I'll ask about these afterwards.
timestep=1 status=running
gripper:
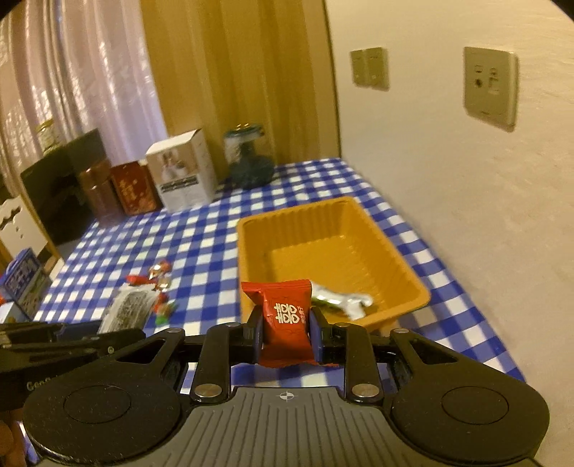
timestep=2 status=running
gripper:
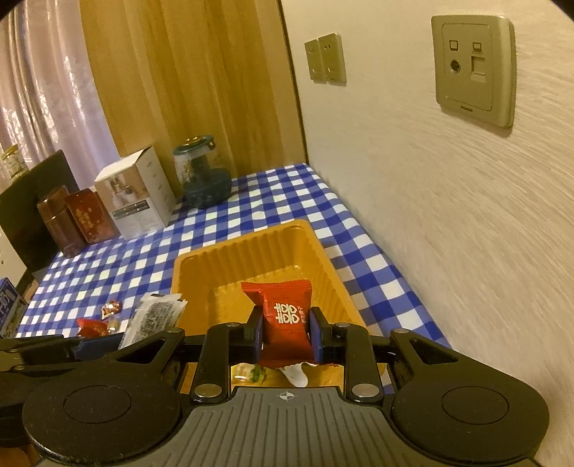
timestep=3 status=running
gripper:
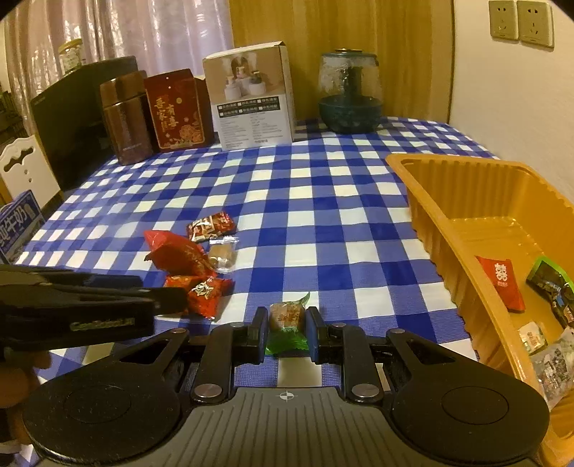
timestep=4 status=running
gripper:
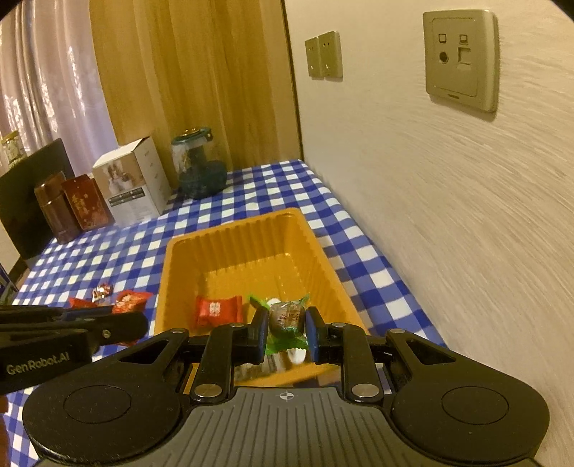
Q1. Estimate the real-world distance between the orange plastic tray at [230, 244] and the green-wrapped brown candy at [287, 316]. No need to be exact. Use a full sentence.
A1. A straight line from the orange plastic tray at [230, 244] to the green-wrapped brown candy at [287, 316] would be 301 mm long.

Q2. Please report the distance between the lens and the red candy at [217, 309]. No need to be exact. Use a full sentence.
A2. The image puts the red candy at [217, 309] at a depth of 327 mm.

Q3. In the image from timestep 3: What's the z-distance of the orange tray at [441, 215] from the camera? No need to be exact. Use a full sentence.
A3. From the lens, the orange tray at [441, 215] is about 156 mm away.

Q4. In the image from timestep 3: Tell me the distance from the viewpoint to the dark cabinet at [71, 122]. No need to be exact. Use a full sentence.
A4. The depth at the dark cabinet at [71, 122] is 557 mm.

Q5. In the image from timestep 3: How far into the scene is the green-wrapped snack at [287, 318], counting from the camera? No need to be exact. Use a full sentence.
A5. By my estimate, the green-wrapped snack at [287, 318] is 132 mm from the camera.

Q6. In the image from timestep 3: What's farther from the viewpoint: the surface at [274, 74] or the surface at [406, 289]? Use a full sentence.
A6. Of the pair the surface at [274, 74] and the surface at [406, 289], the one farther out is the surface at [274, 74].

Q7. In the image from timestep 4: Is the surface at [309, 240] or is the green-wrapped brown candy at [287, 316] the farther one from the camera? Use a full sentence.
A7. In terms of distance to the camera, between the surface at [309, 240] and the green-wrapped brown candy at [287, 316] the larger belongs to the surface at [309, 240].

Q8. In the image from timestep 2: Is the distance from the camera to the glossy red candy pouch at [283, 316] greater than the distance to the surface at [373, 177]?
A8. no

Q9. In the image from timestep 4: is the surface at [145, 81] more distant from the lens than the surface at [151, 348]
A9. yes

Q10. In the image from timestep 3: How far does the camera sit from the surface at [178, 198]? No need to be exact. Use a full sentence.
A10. From where the picture was taken, the surface at [178, 198] is about 347 mm away.

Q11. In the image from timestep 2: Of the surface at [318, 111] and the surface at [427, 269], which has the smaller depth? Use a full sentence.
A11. When the surface at [318, 111] and the surface at [427, 269] are compared by distance to the camera, the closer is the surface at [427, 269].

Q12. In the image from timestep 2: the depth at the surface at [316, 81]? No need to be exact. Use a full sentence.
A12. The z-distance from the camera to the surface at [316, 81] is 475 mm.

